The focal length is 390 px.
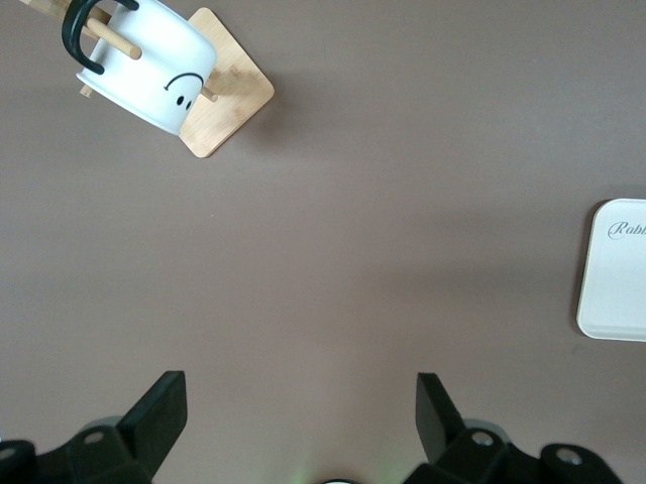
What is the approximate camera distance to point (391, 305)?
63.9 centimetres

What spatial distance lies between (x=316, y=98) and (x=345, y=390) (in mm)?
482

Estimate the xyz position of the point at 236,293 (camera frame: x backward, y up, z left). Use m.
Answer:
(-0.656, -0.080, 0.150)

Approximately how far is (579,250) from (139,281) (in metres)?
0.71

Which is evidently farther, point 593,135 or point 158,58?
point 593,135

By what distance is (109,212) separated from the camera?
0.65m

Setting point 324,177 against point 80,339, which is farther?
point 80,339

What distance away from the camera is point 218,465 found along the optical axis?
2.363 feet

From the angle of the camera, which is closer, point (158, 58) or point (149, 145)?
point (158, 58)

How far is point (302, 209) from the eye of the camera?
2.038 feet

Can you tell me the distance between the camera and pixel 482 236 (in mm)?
607

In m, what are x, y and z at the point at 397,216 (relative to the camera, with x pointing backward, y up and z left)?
(-0.612, 0.047, -0.111)

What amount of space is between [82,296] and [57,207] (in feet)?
0.52

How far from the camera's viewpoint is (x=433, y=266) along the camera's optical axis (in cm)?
62.2

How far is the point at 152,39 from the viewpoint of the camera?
31.3 cm

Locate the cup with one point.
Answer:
[142,61]

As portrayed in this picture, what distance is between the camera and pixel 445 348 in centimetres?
64.5

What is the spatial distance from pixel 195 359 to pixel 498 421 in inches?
20.98
